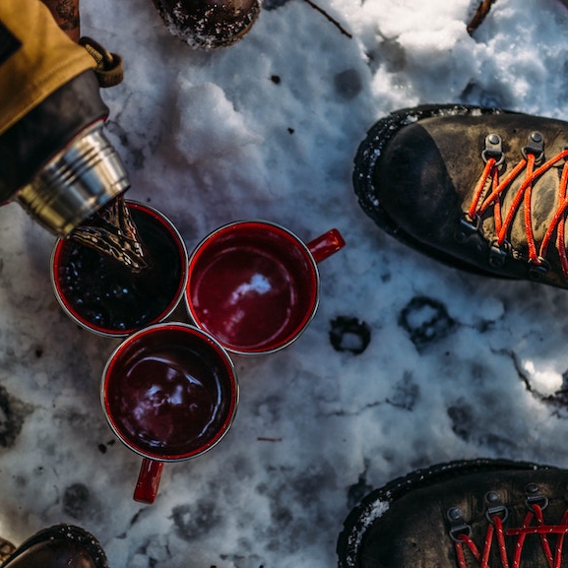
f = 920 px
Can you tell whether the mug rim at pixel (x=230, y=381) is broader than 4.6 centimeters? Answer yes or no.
yes
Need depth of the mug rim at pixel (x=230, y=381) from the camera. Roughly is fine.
56 centimeters
